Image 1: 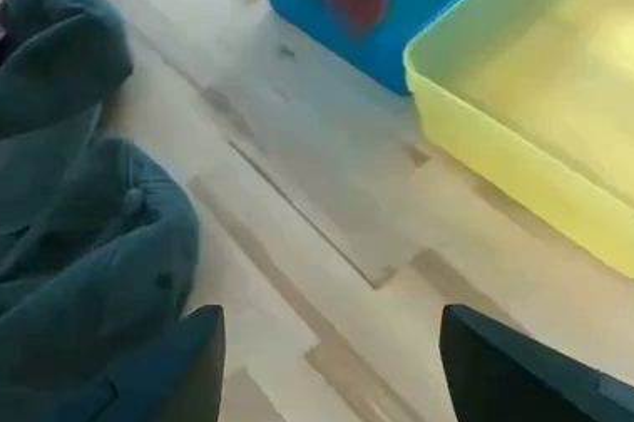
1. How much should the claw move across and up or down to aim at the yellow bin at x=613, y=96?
19.4 centimeters to the right and 2.4 centimeters up, then it's aligned.
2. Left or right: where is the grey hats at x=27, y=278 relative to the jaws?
Easy: left.
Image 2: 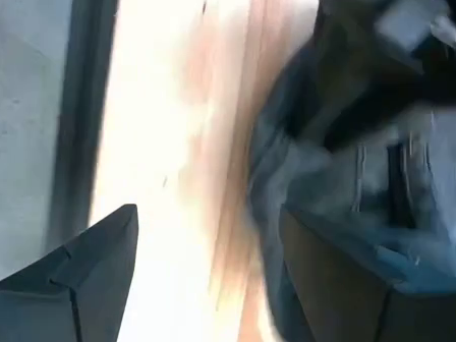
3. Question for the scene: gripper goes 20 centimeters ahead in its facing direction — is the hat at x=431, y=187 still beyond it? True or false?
false
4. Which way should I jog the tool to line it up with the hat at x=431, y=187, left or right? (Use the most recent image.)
That's right.
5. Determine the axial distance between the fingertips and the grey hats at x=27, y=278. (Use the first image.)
Roughly 21.4 centimeters.
